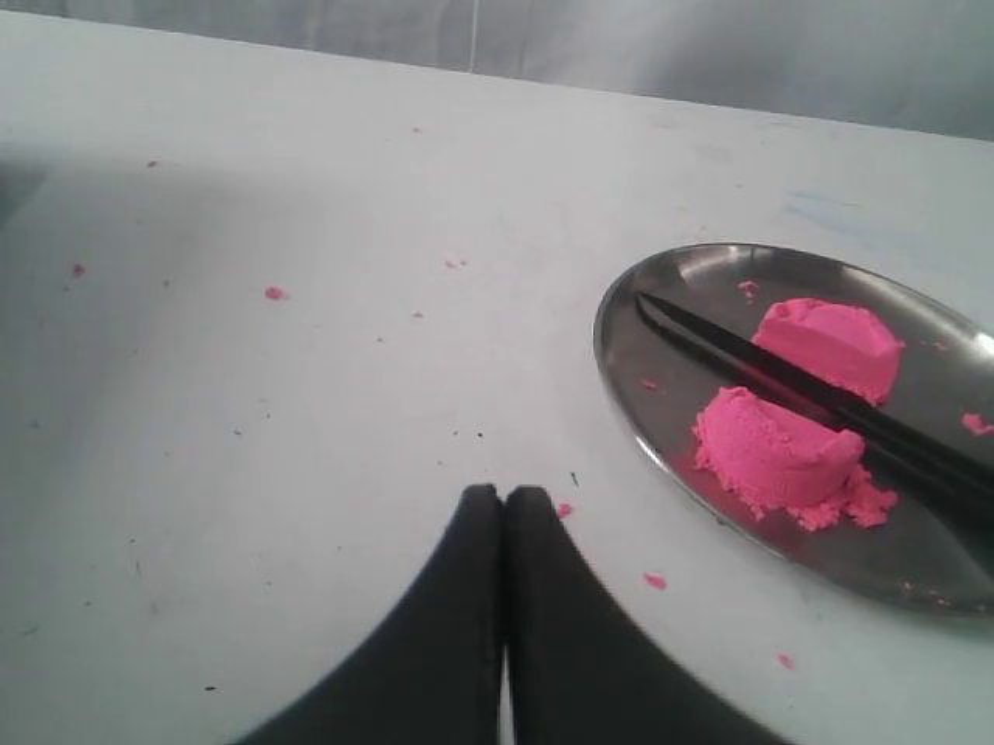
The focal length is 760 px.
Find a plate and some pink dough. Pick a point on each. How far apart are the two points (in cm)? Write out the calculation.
Plate: pixel (923, 562), depth ≈ 33.6 cm
Pink dough: pixel (844, 345), depth ≈ 39.9 cm
Difference across the image ≈ 9.4 cm
Depth difference = 39.9 - 33.6 = 6.3 cm
Total distance = √(difference across the image² + depth difference²) = √(9.4² + 6.3²) = 11.3 cm
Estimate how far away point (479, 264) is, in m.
0.480
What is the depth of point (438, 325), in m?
0.421
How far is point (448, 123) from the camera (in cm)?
65.9
